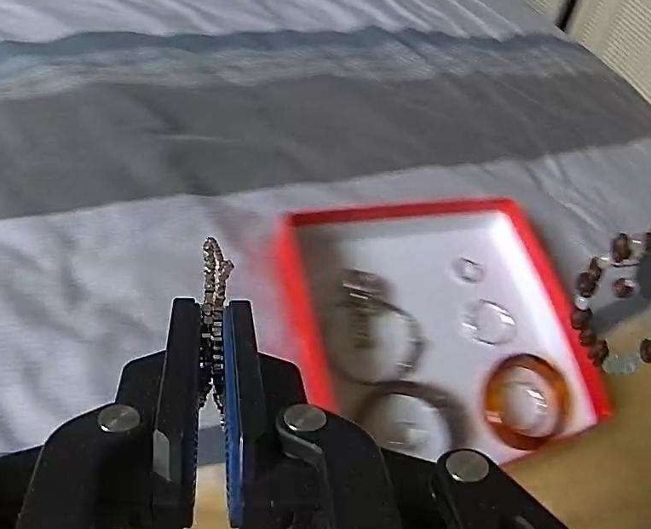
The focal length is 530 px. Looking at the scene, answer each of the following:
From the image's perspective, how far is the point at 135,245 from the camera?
14.18 inches

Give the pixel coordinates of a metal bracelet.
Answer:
(361, 324)

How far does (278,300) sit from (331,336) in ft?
0.149

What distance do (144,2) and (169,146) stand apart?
287 mm

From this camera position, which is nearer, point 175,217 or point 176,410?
point 176,410

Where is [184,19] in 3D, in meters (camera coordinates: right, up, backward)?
(-0.163, 0.293, -0.565)

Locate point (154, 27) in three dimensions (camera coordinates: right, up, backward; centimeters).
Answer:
(-19.1, 27.3, -53.9)

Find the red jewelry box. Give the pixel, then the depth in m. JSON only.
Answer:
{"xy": [544, 278], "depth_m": 0.406}

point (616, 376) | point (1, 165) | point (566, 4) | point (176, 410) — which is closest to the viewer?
point (176, 410)

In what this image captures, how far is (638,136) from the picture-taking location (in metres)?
0.656

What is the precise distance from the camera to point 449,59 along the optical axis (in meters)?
0.646

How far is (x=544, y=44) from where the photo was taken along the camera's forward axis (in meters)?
0.769

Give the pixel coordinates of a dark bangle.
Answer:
(412, 414)

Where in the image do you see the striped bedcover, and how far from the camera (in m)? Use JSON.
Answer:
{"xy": [46, 146], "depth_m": 0.392}

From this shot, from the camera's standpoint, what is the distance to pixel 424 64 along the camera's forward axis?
2.031ft

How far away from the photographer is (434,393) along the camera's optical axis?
14.09 inches

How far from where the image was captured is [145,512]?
0.066m

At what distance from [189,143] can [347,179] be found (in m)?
0.141

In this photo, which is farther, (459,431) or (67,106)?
(67,106)

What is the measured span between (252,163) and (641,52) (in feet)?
4.637

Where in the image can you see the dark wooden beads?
[600,282]

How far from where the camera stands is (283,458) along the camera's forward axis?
0.078 meters

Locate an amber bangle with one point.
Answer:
(527, 405)
